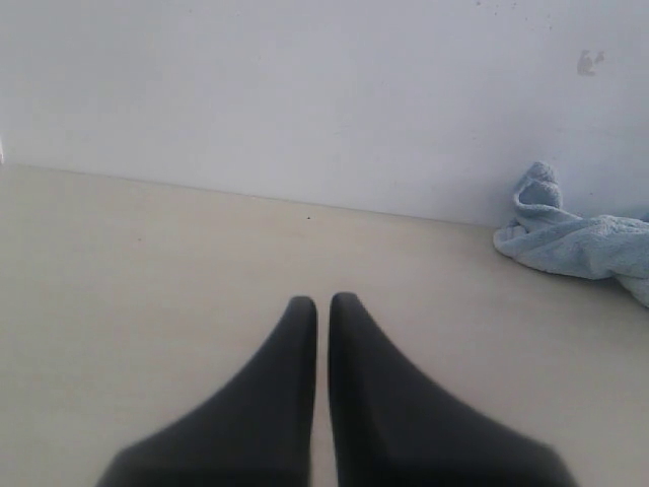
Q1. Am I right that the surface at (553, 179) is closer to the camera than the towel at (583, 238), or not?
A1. No.

